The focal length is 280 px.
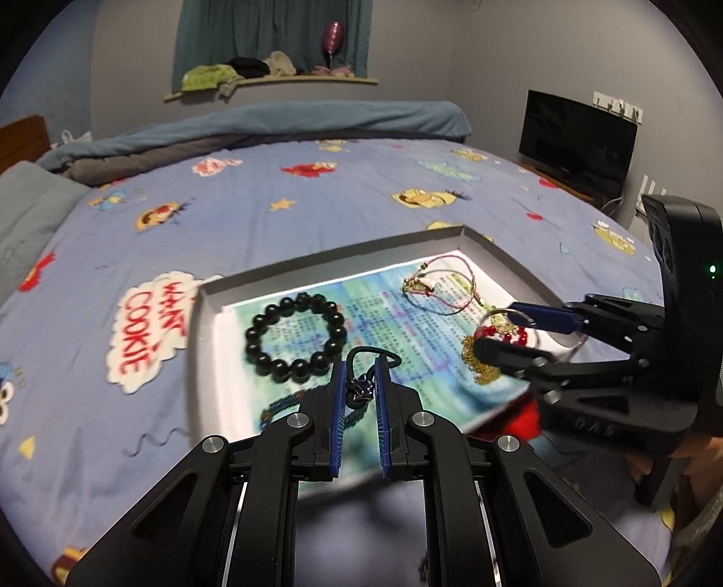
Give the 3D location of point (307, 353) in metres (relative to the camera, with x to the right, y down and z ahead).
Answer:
(-0.042, 0.043, 0.209)

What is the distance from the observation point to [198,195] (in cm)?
46.0

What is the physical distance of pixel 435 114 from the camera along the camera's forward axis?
94.9 cm

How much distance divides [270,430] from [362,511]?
0.336 feet

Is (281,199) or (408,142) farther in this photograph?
(408,142)

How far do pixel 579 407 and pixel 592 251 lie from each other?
1.460 ft

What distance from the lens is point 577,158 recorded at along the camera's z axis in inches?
39.22

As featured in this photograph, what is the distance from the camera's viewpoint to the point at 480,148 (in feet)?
5.71

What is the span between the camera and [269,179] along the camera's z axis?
52.4cm

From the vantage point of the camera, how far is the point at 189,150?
0.70m

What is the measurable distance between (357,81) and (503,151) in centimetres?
122.5

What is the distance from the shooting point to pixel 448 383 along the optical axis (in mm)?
191

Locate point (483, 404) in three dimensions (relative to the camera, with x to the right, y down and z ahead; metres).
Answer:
(0.087, 0.076, 0.174)

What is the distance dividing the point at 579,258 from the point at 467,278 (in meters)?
0.24

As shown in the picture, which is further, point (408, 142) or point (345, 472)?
point (408, 142)

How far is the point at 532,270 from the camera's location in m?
0.31

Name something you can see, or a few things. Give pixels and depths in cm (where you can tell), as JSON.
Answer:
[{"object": "rolled blue blanket", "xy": [289, 120], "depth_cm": 82.4}, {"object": "black screen", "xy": [579, 140]}, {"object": "grey tray", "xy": [497, 255], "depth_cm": 27.1}, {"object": "black bead bracelet", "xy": [250, 337]}, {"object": "black cord bracelet", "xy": [373, 355]}]

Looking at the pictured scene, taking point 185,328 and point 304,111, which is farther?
point 304,111
